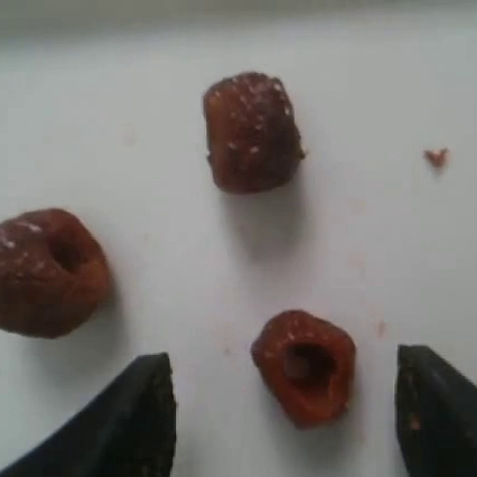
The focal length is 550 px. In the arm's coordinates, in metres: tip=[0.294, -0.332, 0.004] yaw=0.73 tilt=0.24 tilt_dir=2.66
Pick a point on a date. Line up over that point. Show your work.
Date: at (307, 365)
Spot straight below the gripper: (283, 384)
Gap right in the image: about 0.006 m
Gap up in the image: about 0.002 m
Image right, in the arm's axes = (cos(yaw), sin(yaw)) = (cos(0.73), sin(0.73)) = (0.745, 0.667)
Image up, in the arm's axes = (-sin(yaw), cos(yaw)) = (-0.667, 0.745)
Move = gap right * image right + gap up * image up = 0.006 * (0.745, 0.667) + 0.002 * (-0.667, 0.745) = (0.003, 0.005) m
Target = tip + move = (0.294, -0.332) + (0.003, 0.005) = (0.297, -0.327) m
Length of the move = sqrt(0.003^2 + 0.005^2) = 0.006 m
Lined up to begin with (within 0.02 m)? 0.006 < 0.02, so yes
